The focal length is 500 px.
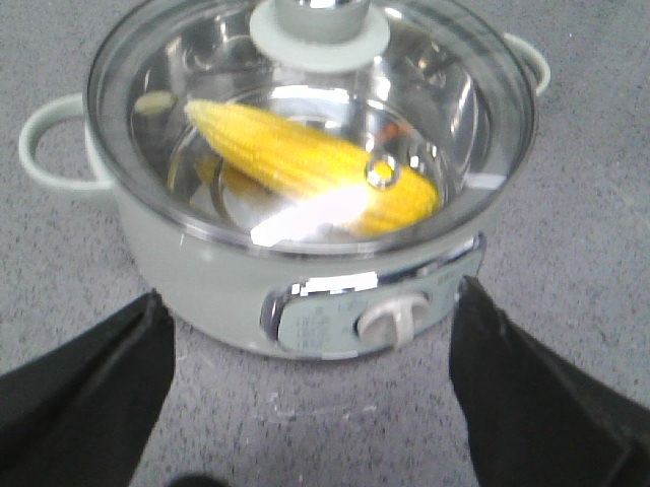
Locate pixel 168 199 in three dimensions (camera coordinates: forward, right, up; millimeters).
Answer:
(216, -68, 9)

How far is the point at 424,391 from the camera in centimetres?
31.0

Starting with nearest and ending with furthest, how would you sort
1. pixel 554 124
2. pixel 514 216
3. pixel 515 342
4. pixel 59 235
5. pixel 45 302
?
pixel 515 342, pixel 45 302, pixel 59 235, pixel 514 216, pixel 554 124

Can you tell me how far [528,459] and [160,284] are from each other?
23.0 centimetres

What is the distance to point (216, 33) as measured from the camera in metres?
0.327

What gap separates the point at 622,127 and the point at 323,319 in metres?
0.381

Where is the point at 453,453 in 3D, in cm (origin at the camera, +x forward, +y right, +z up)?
(29.0, 7.4, -13.4)

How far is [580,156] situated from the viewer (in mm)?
438

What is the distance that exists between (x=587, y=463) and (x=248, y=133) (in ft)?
0.871

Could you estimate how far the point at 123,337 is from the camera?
92 mm

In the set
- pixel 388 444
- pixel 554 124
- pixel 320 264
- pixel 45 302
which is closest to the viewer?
pixel 320 264

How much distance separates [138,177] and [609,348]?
1.024 feet

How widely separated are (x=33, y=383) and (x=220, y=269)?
15.0cm

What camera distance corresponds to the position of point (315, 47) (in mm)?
237

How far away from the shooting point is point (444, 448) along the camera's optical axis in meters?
0.291

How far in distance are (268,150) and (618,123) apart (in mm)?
352

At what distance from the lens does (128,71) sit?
0.272 m

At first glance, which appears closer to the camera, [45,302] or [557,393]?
[557,393]

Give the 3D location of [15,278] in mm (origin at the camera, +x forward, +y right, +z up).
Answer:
(337, -208, -39)

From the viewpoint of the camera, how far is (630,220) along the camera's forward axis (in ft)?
1.310

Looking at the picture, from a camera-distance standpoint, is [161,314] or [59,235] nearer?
[161,314]

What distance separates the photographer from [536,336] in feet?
1.101

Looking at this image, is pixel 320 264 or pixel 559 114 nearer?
pixel 320 264
